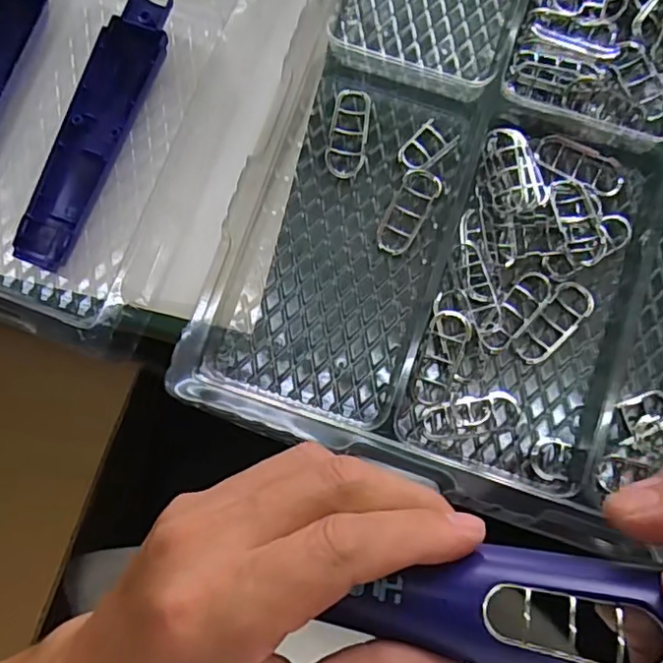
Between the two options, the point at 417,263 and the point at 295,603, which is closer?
the point at 295,603

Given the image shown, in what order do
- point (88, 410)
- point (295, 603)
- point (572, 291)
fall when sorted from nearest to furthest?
point (295, 603)
point (572, 291)
point (88, 410)

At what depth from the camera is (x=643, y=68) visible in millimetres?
344

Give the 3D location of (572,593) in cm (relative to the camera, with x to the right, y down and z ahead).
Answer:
(7.1, 7.7, 17.1)

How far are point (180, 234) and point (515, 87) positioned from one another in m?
0.213

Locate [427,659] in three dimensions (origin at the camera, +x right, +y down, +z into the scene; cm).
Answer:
(3.0, 10.1, 17.9)

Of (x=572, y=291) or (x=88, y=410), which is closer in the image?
(x=572, y=291)

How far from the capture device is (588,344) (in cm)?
32.4

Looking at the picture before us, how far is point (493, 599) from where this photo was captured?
0.573 feet

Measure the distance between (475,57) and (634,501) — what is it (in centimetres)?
28.0

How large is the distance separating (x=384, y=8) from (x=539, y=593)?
0.334 metres

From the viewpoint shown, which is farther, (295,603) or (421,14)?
(421,14)

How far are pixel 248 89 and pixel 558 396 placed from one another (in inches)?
10.09

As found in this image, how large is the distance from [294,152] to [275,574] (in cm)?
24.9

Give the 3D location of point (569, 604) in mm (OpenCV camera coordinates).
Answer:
(69, 80, 170)

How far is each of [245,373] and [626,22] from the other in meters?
0.306

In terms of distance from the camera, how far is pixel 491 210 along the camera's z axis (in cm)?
32.9

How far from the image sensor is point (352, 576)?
0.166 metres

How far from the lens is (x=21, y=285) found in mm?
333

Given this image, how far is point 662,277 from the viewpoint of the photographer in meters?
0.331

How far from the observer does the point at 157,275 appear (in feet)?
1.092

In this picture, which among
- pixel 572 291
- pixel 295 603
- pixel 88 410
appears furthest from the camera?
pixel 88 410

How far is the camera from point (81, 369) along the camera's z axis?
0.534m
